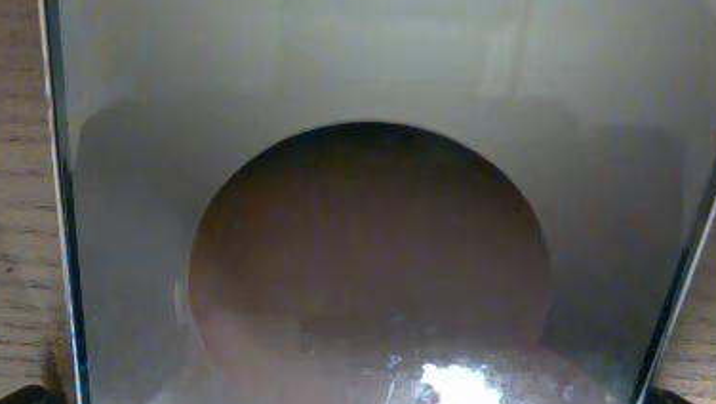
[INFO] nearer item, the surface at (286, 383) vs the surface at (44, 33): the surface at (44, 33)
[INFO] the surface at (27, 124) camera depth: 7.7 cm
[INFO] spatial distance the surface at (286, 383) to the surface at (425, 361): 2.0 cm
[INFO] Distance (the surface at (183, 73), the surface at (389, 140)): 2.4 cm
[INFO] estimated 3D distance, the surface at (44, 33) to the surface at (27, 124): 1.7 cm
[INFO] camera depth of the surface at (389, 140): 7.1 cm
